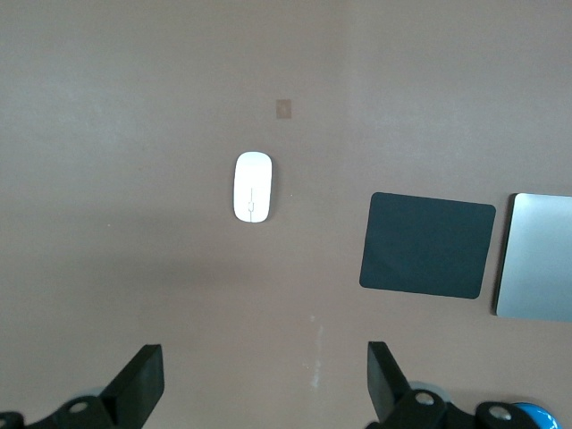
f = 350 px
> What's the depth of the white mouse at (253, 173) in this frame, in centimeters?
55.3 centimeters
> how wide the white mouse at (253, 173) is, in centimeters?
5.8 centimeters
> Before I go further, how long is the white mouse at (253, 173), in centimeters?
11.2 centimeters
